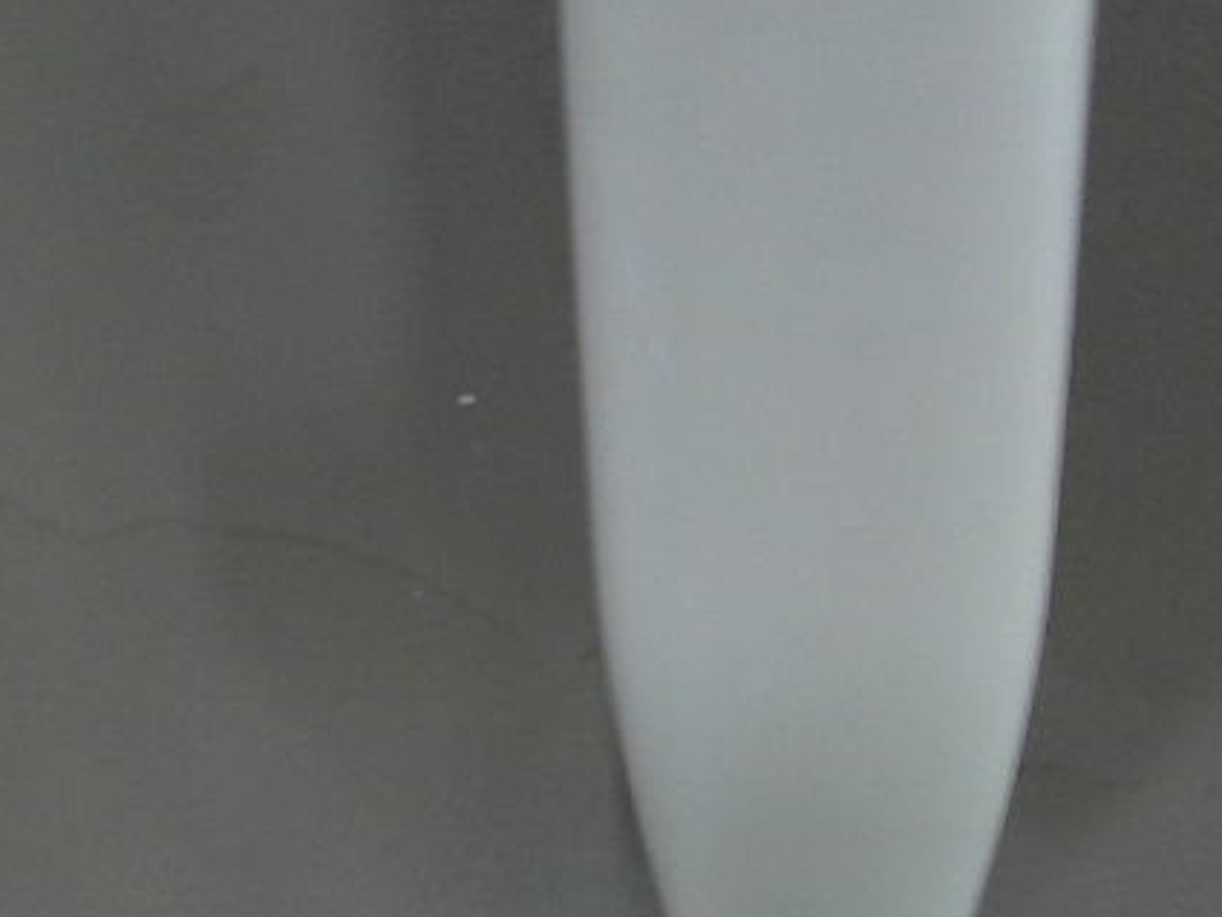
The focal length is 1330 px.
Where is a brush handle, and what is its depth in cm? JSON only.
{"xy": [828, 93], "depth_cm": 13.5}
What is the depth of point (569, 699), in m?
0.18
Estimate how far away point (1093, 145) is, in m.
0.15
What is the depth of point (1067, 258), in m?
0.15
